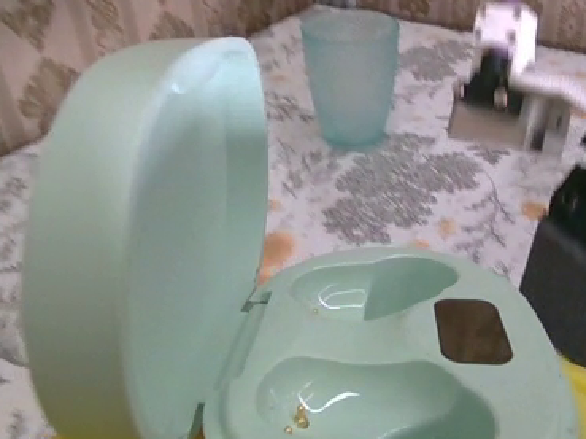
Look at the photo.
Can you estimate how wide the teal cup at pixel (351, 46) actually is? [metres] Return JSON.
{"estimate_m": 0.067}

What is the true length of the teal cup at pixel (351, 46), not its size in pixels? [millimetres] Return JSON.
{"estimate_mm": 114}

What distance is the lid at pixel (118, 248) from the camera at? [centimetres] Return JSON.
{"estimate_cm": 4.4}

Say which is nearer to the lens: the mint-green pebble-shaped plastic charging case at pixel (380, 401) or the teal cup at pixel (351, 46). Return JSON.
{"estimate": "mint-green pebble-shaped plastic charging case"}

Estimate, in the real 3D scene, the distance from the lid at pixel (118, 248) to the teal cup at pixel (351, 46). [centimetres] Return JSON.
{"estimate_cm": 42.2}

